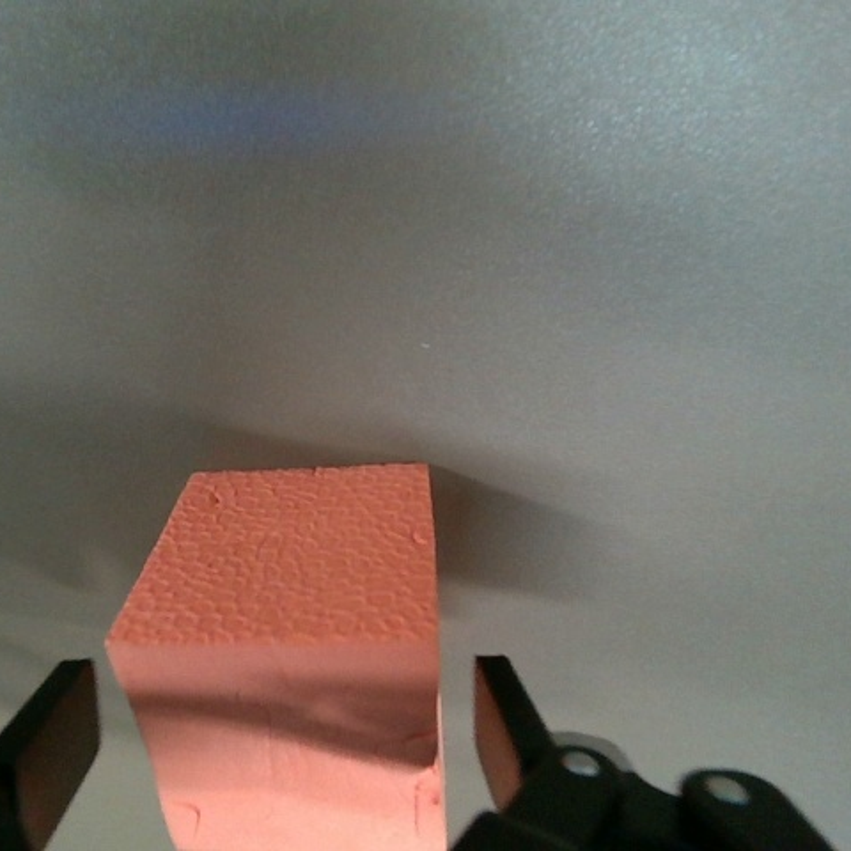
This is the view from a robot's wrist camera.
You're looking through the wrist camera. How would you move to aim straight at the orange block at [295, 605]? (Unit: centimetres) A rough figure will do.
right: 0cm, up: 3cm
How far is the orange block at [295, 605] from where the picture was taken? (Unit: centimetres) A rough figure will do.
~13cm
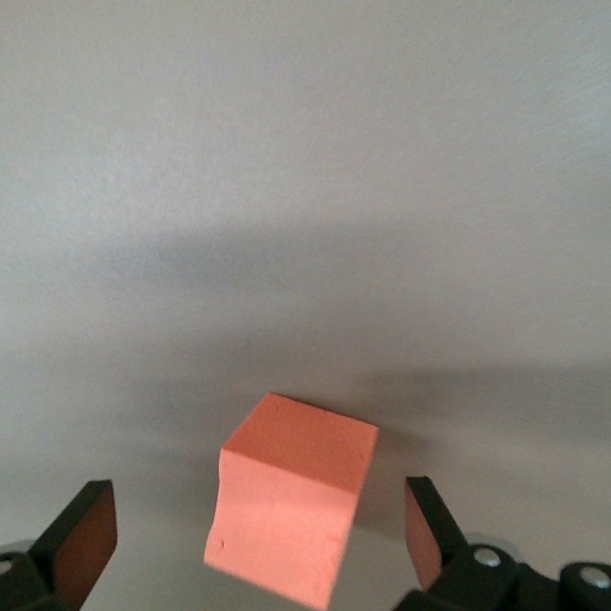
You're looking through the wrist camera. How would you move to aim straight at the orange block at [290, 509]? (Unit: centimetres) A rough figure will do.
right: 1cm, down: 3cm
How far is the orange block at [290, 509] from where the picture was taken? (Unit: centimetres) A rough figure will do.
~20cm
